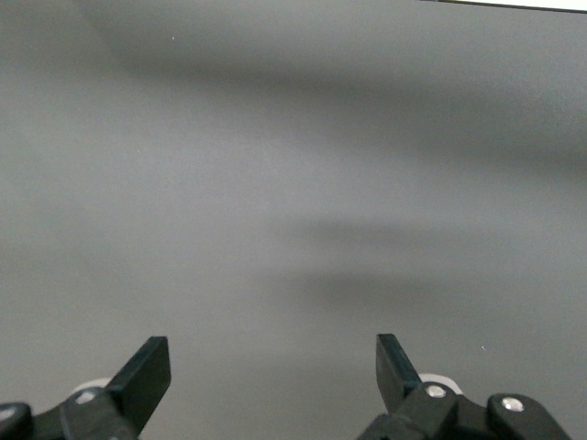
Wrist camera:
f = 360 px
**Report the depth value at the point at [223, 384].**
About 547 mm.

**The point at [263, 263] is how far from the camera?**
About 515 mm.

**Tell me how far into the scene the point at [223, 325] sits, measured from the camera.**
About 532 mm.

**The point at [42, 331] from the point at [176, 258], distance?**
About 243 mm.

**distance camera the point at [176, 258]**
About 516 mm.

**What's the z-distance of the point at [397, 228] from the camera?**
About 504 mm.

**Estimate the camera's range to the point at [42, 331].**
About 539 mm.

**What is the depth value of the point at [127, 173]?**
About 498 mm.

